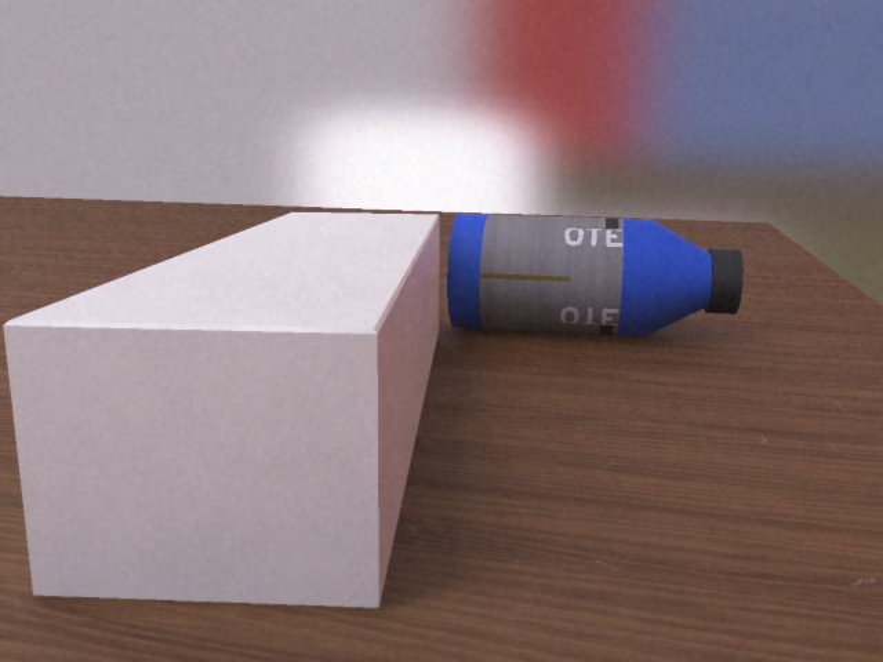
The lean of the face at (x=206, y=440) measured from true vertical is 0°.
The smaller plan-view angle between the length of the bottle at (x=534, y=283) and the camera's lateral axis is 10°.
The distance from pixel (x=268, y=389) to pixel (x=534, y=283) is 23 cm.
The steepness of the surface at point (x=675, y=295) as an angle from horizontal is 80°.
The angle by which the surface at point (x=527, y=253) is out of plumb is 29°.
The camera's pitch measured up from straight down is 77°.
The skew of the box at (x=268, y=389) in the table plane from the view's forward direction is 2°.
